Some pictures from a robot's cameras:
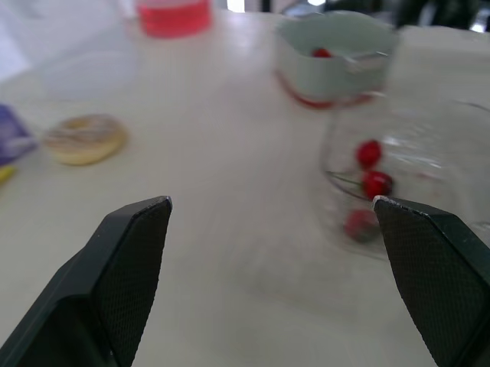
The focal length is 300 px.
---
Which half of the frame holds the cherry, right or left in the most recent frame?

right

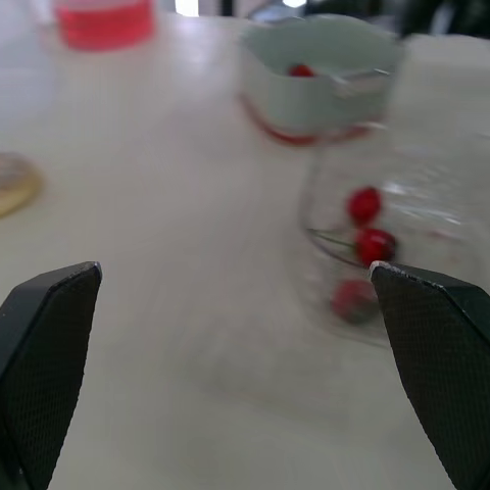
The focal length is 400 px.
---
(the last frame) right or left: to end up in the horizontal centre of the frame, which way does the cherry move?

left

